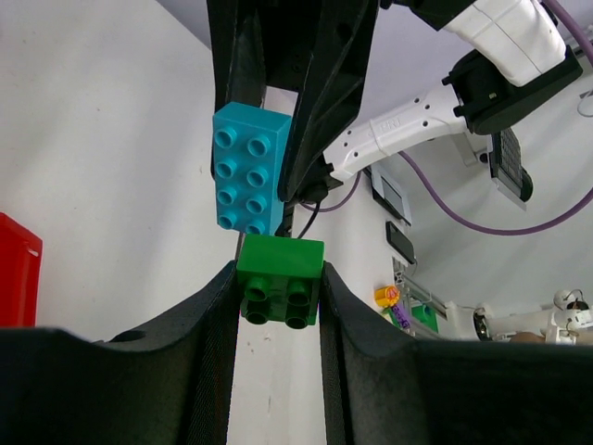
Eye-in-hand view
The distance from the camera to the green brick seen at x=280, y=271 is 0.128 m.
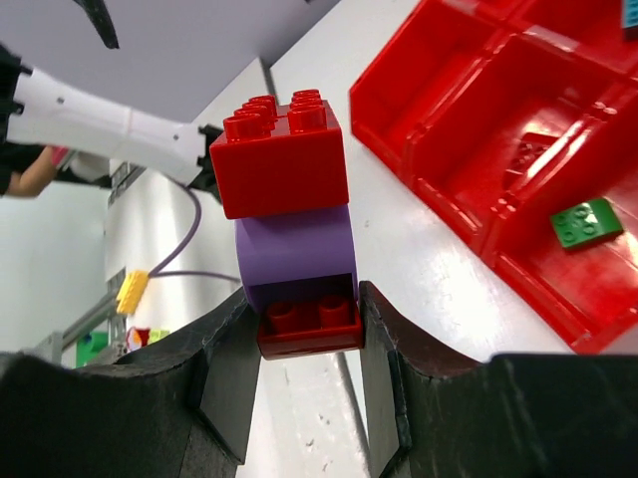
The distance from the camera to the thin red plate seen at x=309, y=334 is 0.117 m.
